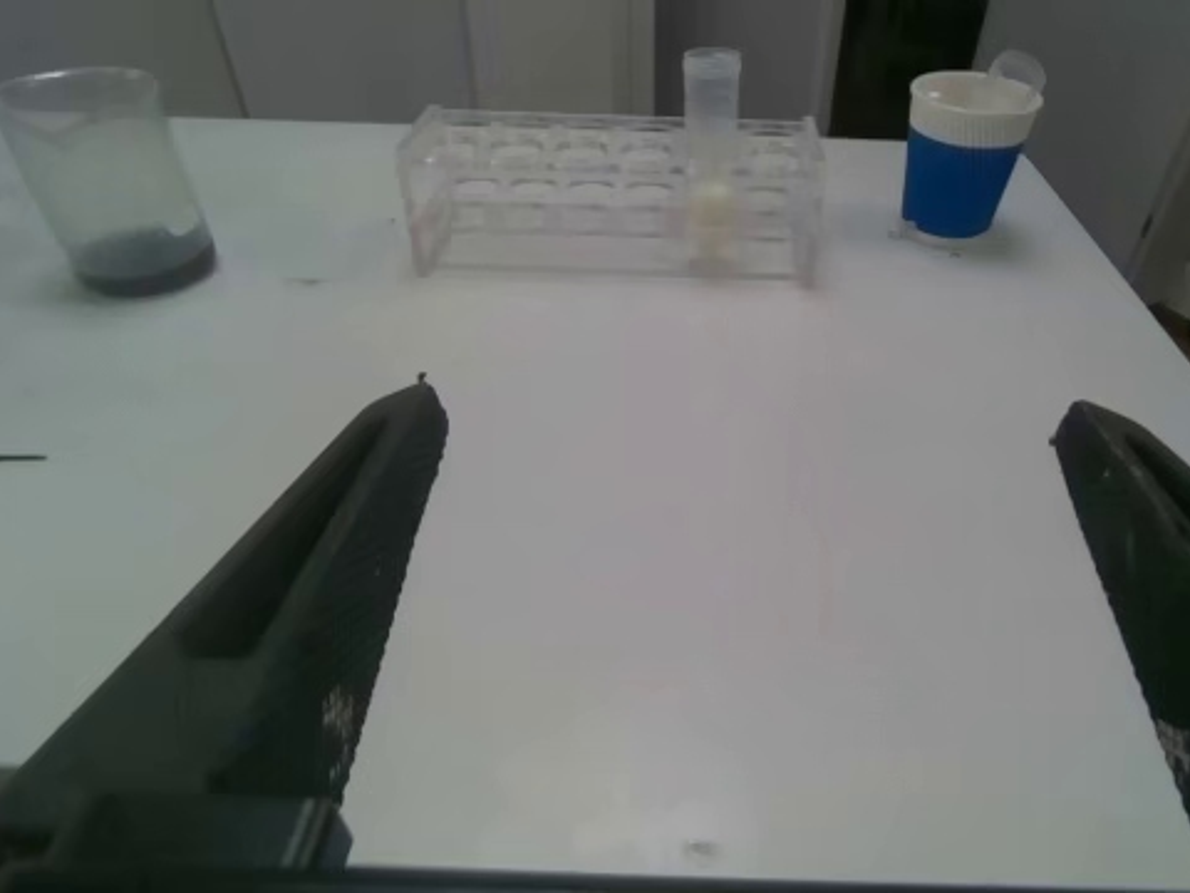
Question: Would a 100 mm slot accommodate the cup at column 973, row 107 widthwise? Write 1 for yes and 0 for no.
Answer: 1

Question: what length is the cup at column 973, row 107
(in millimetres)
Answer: 101 mm.

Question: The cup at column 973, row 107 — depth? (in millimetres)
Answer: It's about 505 mm away.

